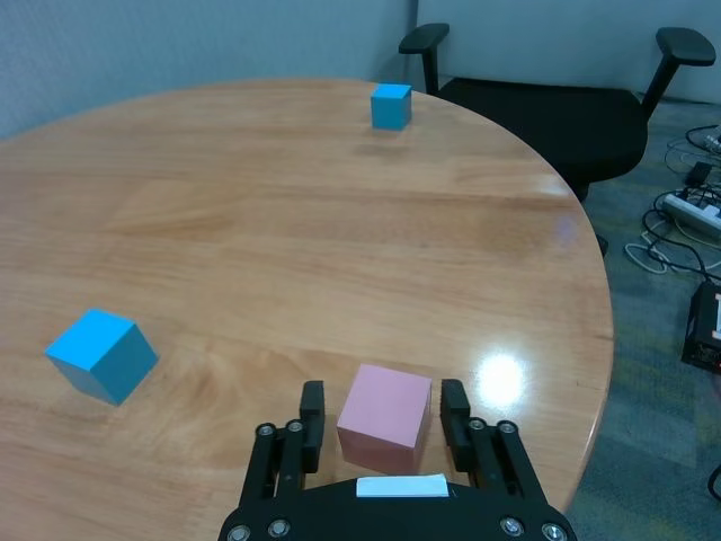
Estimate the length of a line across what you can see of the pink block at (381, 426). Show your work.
Actual size ≈ 4.0 cm
Opposite edges: (372, 468), (395, 371)
Size in pixels = √((395 − 372)² + (468 − 371)²) = 100 px
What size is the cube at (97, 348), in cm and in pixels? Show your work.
Actual size ≈ 4.2 cm
Opposite edges: (75, 323), (134, 388)
Size in pixels = √((134 − 75)² + (388 − 323)²) = 88 px
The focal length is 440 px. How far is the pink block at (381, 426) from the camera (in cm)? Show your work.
Depth = focal length × actual size / size in pixels = 440 × 4.0 / 100 = 17.6 cm
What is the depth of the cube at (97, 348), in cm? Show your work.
Depth = focal length × actual size / size in pixels = 440 × 4.2 / 88 = 21.0 cm
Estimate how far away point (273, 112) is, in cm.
46.0
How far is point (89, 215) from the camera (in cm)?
34.4
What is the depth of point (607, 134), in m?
1.017
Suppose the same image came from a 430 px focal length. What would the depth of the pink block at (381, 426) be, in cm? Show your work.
Depth = focal length × actual size / size in pixels = 430 × 4.0 / 100 = 17.2 cm
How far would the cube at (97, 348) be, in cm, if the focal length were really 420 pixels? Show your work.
Depth = focal length × actual size / size in pixels = 420 × 4.2 / 88 = 20.0 cm
